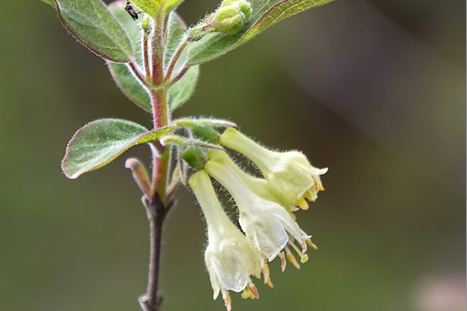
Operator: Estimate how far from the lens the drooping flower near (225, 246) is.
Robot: Looking through the camera, the drooping flower near (225, 246) is about 12.3 centimeters away.
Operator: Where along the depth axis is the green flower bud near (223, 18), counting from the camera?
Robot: The camera sees the green flower bud near (223, 18) at a depth of 12.2 centimeters.
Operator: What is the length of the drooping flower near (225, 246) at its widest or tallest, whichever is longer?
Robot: At full length, the drooping flower near (225, 246) measures close to 1.7 centimeters.
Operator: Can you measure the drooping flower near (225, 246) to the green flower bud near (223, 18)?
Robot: The distance separating the drooping flower near (225, 246) and the green flower bud near (223, 18) is roughly 2.8 centimeters.
